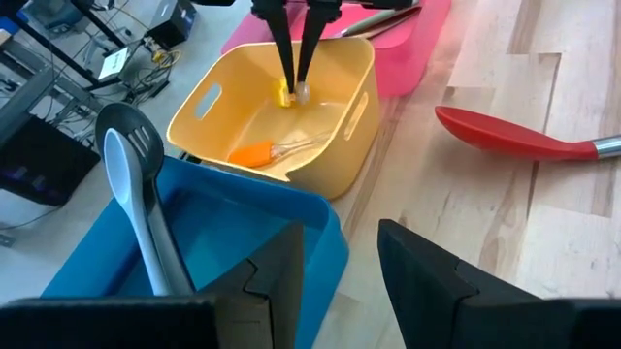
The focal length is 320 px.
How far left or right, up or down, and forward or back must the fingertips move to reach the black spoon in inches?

Head 8.8 inches left, 0.0 inches up and 9.7 inches forward.

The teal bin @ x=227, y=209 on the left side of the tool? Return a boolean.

True

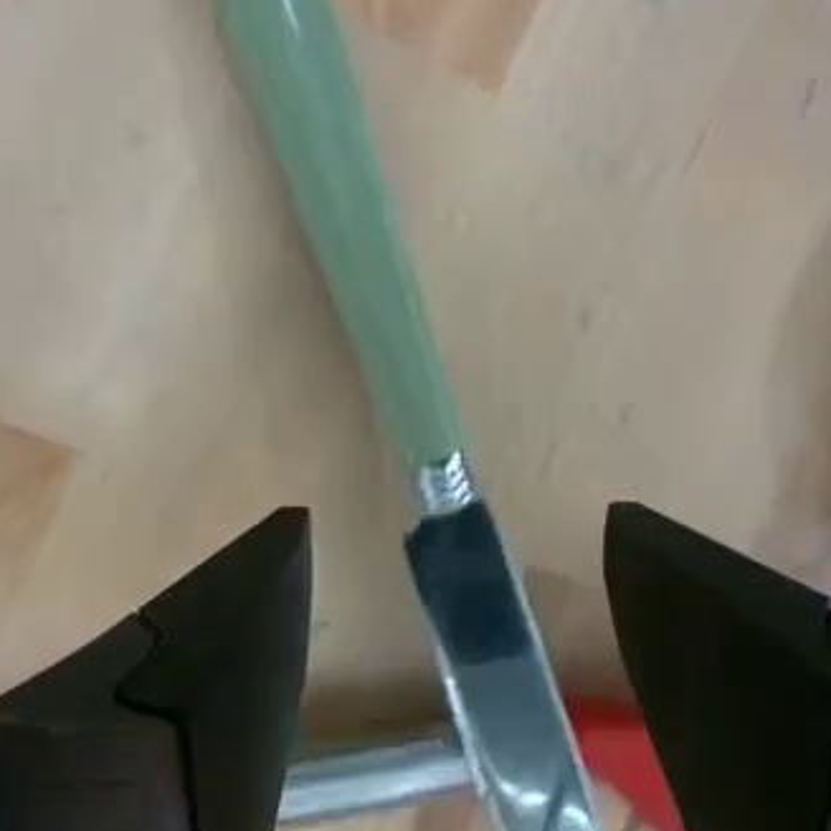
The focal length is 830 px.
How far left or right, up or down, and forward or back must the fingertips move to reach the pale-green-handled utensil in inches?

Head 1.2 inches left, 2.7 inches up and 2.6 inches forward.

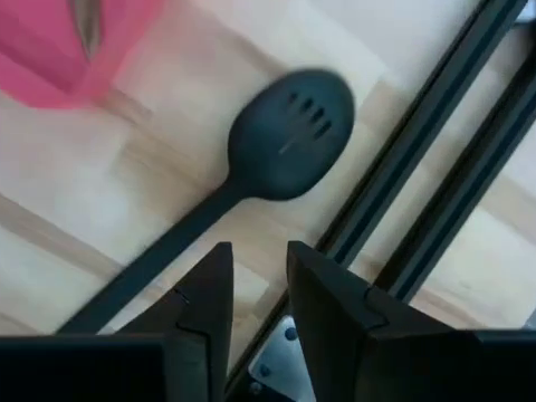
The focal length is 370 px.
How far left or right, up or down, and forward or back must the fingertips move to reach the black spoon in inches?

Head 1.1 inches right, 0.6 inches up and 5.6 inches forward.

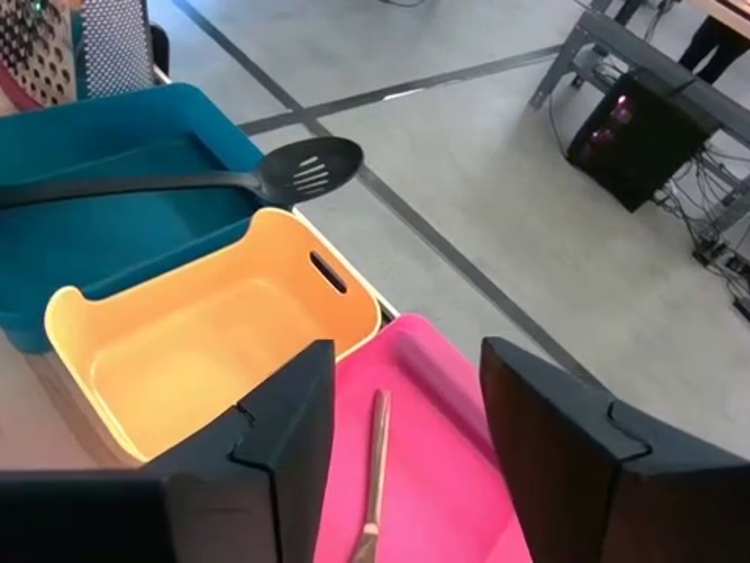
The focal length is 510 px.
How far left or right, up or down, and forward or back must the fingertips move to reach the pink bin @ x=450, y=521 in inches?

Head 2.0 inches right, 10.0 inches down and 7.9 inches forward.

